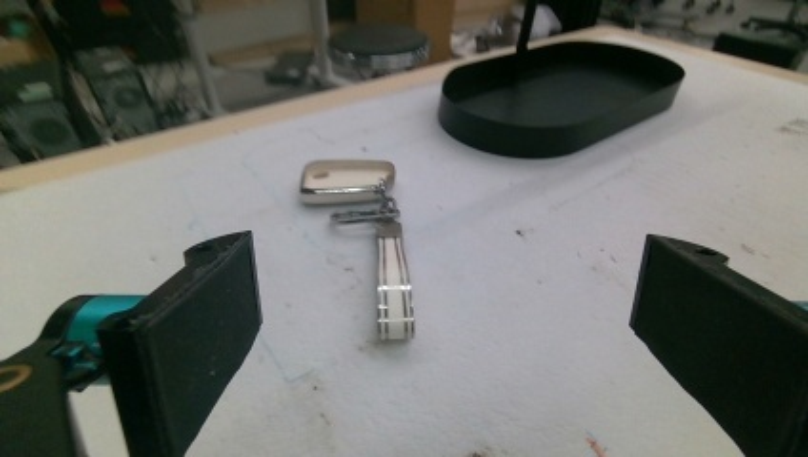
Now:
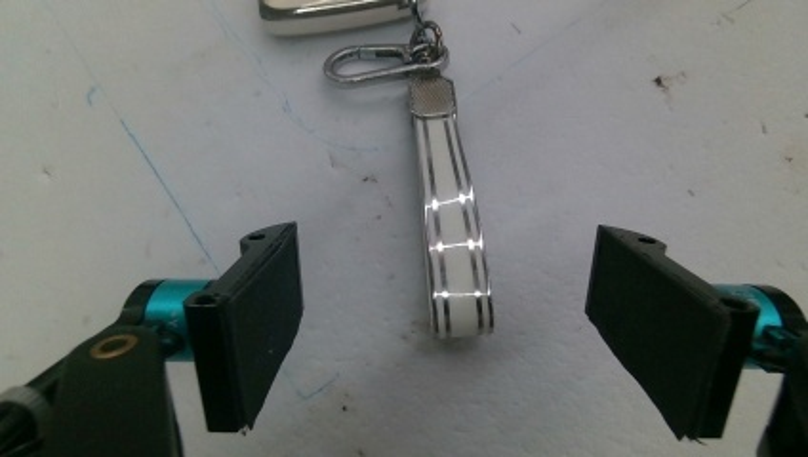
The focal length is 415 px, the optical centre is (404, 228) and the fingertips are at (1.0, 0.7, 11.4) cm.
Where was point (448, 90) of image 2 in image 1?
[398, 227]
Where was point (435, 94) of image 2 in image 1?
[390, 227]
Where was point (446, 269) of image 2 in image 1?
[388, 298]
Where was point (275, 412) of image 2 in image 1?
[267, 389]
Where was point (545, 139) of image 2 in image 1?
[454, 255]
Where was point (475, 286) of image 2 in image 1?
[404, 310]
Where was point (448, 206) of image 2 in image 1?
[392, 274]
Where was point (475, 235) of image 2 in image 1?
[406, 284]
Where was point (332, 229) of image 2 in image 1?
[322, 292]
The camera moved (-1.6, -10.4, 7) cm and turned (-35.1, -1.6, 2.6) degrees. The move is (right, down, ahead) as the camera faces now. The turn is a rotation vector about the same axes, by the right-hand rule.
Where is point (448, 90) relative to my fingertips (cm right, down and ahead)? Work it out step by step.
In image 1: (398, 227)
Lens distortion: small
Without the rotation = (398, 227) rotated by (35.1, 1.6, -2.6) degrees = (403, -65)
Parallax in y = -65 - 90 = -155 px
Pixels from centre = -65 - 228 = -293 px
Depth = (focal length * move down - pixels from centre * move ahead) / parallax = (415 * (-10.4) - (-293) * 7) / (-155) = (-4316 - (-2051)) / (-155) = -2265 / (-155) = 14.6 cm
Right of the camera = (x - centre x) * depth / focal length = (448 - 404) * 14.6 / 415 = 1.5 cm
Down from the camera = (y - centre y) * depth / focal length = (90 - 228) * 14.6 / 415 = -4.9 cm
From the fingertips = (right, down, depth) - fingertips = (1.5, -4.9, 14.6) - (1.0, 0.7, 11.4) = (0.5, -5.6, 3.2) cm
If I closed now, would that point be between the fingertips? no
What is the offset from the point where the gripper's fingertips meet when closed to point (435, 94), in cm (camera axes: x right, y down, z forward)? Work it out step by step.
In image 1: (390, 227)
Lens distortion: small
Without the rotation = (390, 227) rotated by (35.1, 1.6, -2.6) degrees = (393, -64)
Parallax in y = -64 - 94 = -158 px
Pixels from centre = -64 - 228 = -292 px
Depth = (focal length * move down - pixels from centre * move ahead) / parallax = (415 * (-10.4) - (-292) * 7) / (-158) = (-4316 - (-2044)) / (-158) = -2272 / (-158) = 14.4 cm
Right of the camera = (x - centre x) * depth / focal length = (435 - 404) * 14.4 / 415 = 1.1 cm
Down from the camera = (y - centre y) * depth / focal length = (94 - 228) * 14.4 / 415 = -4.6 cm
From the fingertips = (right, down, depth) - fingertips = (1.1, -4.6, 14.4) - (1.0, 0.7, 11.4) = (0.1, -5.3, 3.0) cm
If I closed now, would that point be between the fingertips? no
